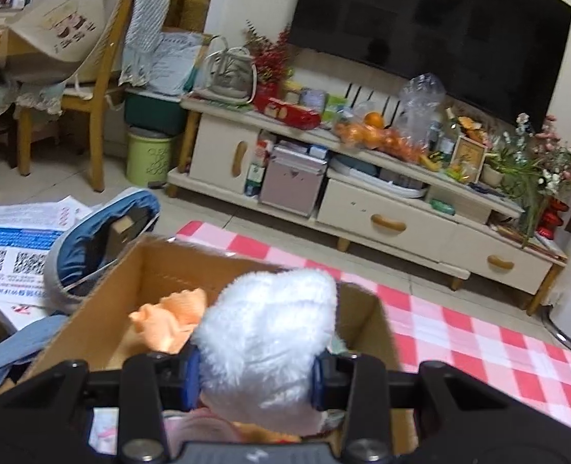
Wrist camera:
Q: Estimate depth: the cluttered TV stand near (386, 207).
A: 137 cm
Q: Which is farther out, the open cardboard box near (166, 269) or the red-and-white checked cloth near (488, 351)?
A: the red-and-white checked cloth
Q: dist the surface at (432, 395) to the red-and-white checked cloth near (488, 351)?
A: 46 cm
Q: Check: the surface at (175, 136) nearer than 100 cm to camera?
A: no
